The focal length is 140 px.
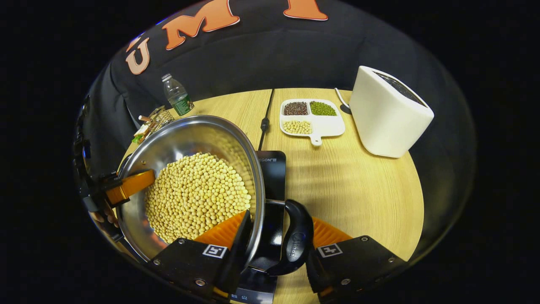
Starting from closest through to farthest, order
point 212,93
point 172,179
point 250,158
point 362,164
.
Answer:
point 250,158
point 172,179
point 362,164
point 212,93

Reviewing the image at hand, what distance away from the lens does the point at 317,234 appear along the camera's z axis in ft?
0.29

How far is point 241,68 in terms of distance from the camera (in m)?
0.39

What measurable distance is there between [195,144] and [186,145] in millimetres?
21

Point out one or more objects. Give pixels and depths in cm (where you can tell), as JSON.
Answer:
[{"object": "black cable", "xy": [265, 118]}, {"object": "soybeans", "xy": [196, 196], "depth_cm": 16.1}, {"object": "wooden table", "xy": [358, 190], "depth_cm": 21.1}, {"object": "black induction cooktop", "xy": [272, 172]}, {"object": "pot", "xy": [190, 135], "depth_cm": 18.1}, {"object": "white toaster", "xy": [388, 114]}]

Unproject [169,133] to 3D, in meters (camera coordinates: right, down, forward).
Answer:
(-0.165, -0.040, 0.170)

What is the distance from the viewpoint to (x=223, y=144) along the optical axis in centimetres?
17.7

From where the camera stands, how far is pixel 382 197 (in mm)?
189

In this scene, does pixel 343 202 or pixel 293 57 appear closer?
pixel 343 202

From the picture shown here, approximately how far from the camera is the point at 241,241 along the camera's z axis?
0.09 m

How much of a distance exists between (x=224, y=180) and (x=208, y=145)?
6.7 cm

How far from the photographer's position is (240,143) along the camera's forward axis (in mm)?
140

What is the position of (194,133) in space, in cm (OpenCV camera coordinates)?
(-11.6, -3.8, 17.8)

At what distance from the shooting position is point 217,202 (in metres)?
0.16

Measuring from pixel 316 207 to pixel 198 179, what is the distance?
0.20m

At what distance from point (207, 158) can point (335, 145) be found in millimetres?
265

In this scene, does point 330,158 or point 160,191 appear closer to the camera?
point 160,191

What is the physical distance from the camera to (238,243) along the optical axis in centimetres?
8.0
